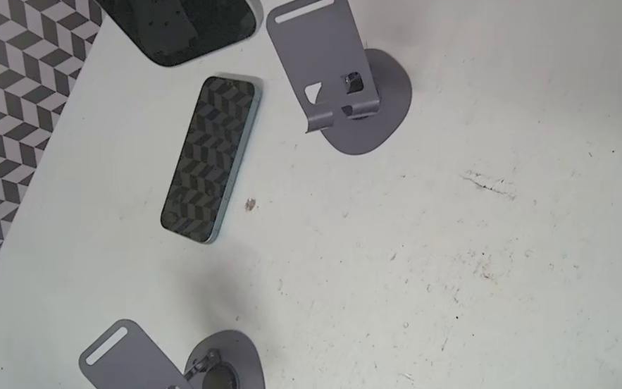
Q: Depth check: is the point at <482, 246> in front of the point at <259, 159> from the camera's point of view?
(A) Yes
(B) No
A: A
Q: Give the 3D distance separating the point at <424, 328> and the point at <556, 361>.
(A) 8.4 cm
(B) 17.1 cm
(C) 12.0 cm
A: A
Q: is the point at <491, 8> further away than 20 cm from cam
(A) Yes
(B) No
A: A
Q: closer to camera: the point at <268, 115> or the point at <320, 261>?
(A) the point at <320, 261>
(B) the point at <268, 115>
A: A
